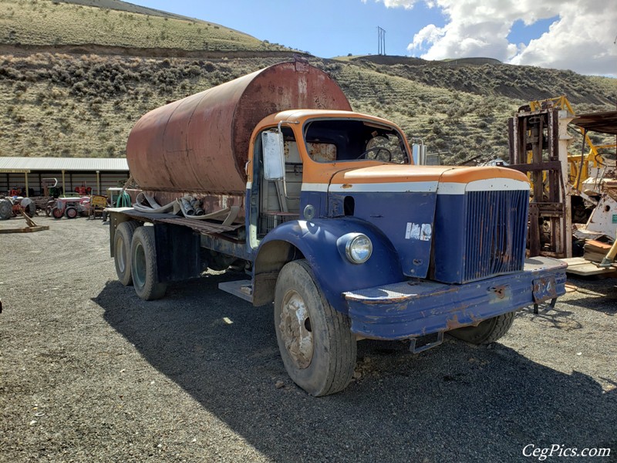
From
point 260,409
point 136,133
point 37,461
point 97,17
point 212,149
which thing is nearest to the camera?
point 37,461

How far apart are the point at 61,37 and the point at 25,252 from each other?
5103 centimetres

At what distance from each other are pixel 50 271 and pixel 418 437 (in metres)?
8.64

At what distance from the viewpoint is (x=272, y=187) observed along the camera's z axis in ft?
17.6

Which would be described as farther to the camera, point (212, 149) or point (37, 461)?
point (212, 149)

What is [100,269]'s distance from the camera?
9.75 meters

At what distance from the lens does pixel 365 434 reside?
10.7ft

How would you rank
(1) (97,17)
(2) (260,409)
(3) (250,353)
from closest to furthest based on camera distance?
(2) (260,409), (3) (250,353), (1) (97,17)

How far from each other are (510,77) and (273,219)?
56.4 m

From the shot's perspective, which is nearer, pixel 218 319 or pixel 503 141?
pixel 218 319

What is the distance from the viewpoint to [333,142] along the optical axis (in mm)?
5312

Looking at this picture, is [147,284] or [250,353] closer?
[250,353]

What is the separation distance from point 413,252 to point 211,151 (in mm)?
3170

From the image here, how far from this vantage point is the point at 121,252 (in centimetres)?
836

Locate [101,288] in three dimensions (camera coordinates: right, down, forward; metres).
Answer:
(-3.49, 0.97, 7.98)

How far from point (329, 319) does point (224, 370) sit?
139 centimetres

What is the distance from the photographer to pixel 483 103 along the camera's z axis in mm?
34938

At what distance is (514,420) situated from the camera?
345cm

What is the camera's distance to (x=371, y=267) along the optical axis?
3674mm

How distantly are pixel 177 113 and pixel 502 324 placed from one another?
5.35m

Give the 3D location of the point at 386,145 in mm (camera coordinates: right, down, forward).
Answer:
(911, -1000, 5520)

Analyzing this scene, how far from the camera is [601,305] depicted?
660cm

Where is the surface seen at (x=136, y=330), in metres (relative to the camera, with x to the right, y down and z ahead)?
(-2.08, 1.20, 5.72)
